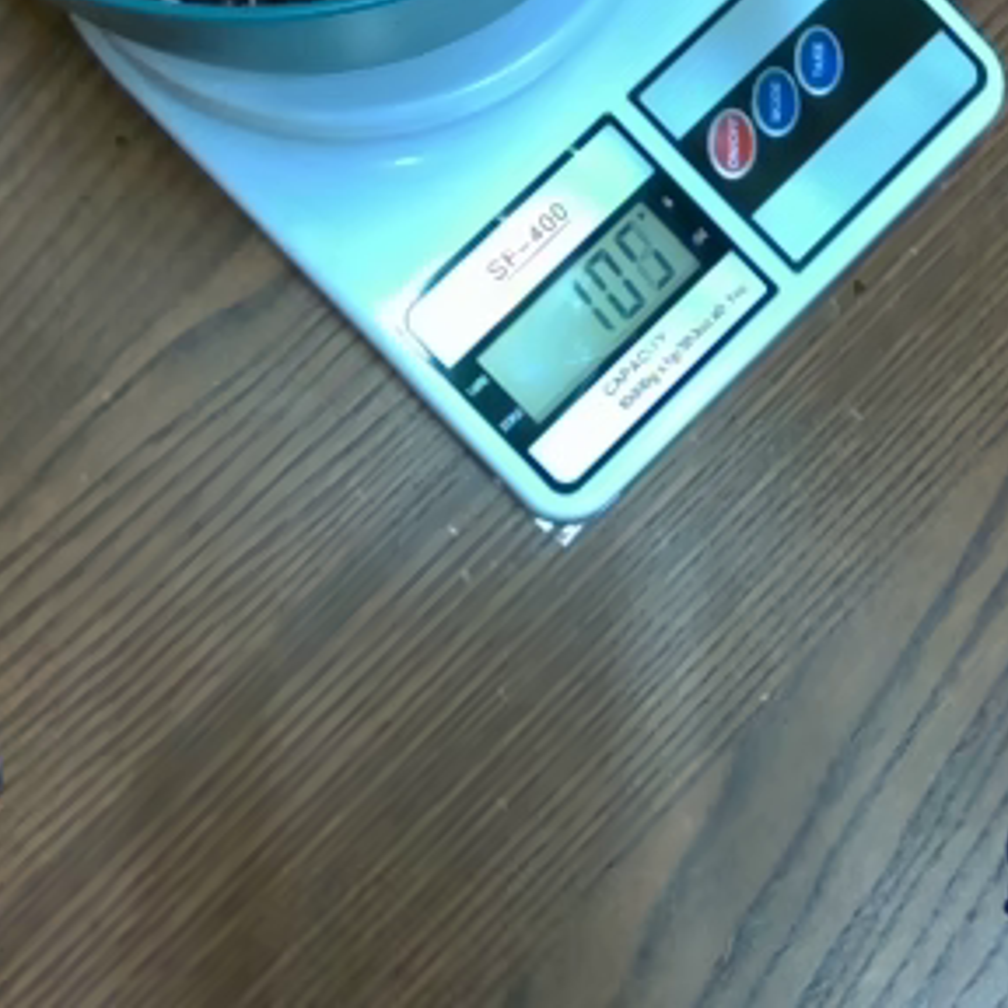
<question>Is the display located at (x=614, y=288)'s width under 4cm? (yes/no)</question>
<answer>yes</answer>
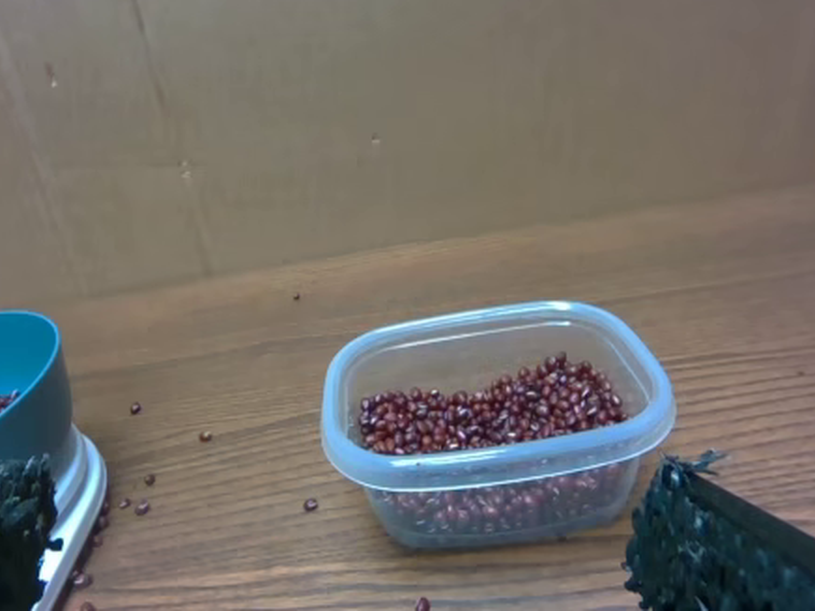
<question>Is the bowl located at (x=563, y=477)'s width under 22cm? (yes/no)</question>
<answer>yes</answer>
